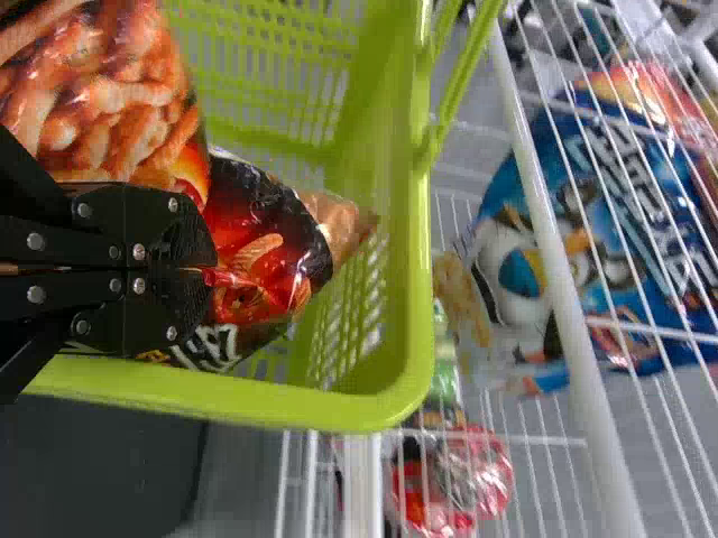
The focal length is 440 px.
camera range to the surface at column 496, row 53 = 30 cm
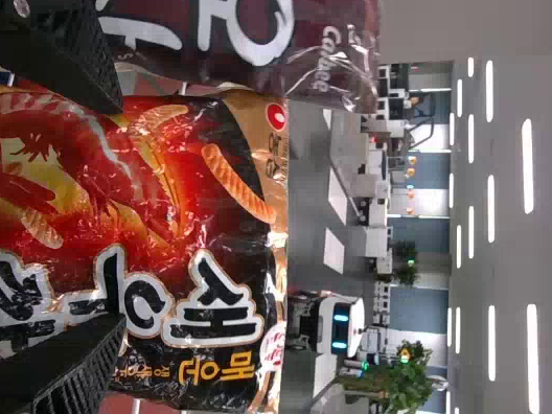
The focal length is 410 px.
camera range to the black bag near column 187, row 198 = 18 cm
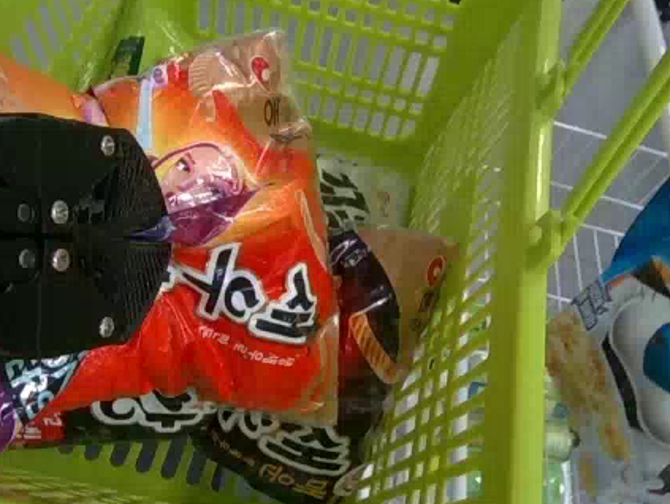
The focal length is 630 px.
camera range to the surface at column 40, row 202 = 13 cm
